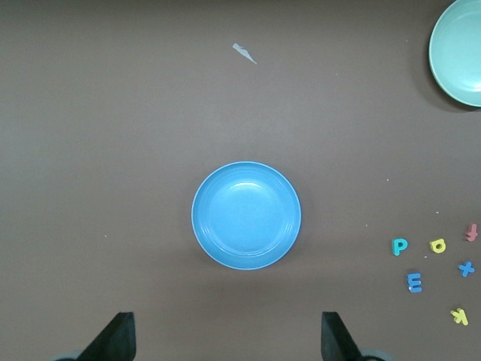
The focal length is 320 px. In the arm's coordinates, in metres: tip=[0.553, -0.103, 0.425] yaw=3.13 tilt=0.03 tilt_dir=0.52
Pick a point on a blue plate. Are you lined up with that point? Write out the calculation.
Blue plate: at (245, 214)
Spot straight below the gripper: (249, 209)
Error right in the image ≈ -0.008 m
Error up in the image ≈ -0.009 m
Image right, in the arm's axes = (cos(yaw), sin(yaw)) = (cos(3.13), sin(3.13)) = (-1.000, 0.012)
Image up, in the arm's axes = (-sin(yaw), cos(yaw)) = (-0.012, -1.000)
Move = error right × image right + error up × image up = -0.008 × (-1.000, 0.012) + (-0.009) × (-0.012, -1.000) = (0.008, 0.009) m
Goal = tip + move = (0.553, -0.103) + (0.008, 0.009) = (0.561, -0.094) m
Distance to move = √(0.008² + 0.009²) = 0.012 m
Lined up (within 0.02 m)? 0.012 < 0.02, so yes
